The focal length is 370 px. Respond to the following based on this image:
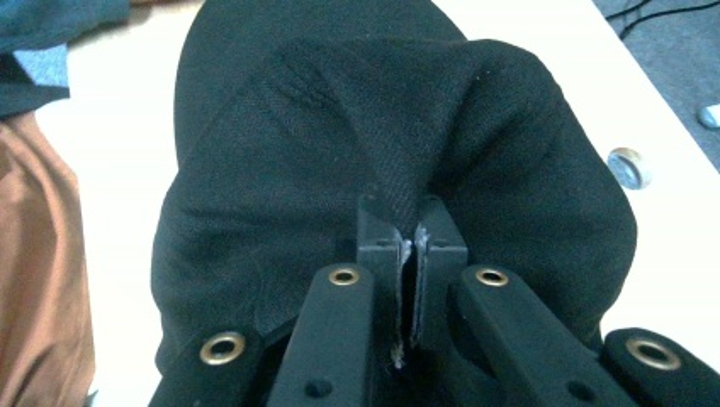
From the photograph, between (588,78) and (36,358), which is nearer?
(36,358)

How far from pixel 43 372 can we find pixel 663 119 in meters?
0.68

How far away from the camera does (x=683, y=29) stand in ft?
4.13

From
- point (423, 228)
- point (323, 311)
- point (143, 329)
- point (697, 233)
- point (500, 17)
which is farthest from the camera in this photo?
point (500, 17)

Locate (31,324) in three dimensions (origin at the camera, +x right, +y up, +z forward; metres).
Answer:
(-0.295, -0.109, 0.331)

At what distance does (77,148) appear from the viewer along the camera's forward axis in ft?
1.18

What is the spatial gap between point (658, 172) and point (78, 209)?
60.6cm

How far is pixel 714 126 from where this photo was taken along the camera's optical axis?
43.38 inches

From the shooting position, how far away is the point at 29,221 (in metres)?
0.36

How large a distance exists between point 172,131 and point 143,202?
0.08 metres

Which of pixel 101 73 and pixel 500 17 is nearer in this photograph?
pixel 101 73

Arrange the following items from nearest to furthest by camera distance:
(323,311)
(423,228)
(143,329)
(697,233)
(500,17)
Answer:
(323,311) → (423,228) → (143,329) → (697,233) → (500,17)

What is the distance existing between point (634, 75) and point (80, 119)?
0.61 metres

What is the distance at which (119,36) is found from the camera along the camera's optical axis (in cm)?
39.6

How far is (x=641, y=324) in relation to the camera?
1.100ft

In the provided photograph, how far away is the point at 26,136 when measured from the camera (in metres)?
0.40

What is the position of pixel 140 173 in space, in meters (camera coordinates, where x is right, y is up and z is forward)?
(-0.212, 0.030, 0.356)

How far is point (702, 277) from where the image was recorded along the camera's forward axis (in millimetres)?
353

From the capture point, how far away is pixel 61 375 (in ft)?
1.13

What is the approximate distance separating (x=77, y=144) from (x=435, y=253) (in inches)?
16.30

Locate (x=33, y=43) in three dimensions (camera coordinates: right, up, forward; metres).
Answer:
(-0.320, 0.159, 0.361)

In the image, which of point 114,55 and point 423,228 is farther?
point 114,55

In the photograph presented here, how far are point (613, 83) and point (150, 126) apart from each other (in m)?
0.51
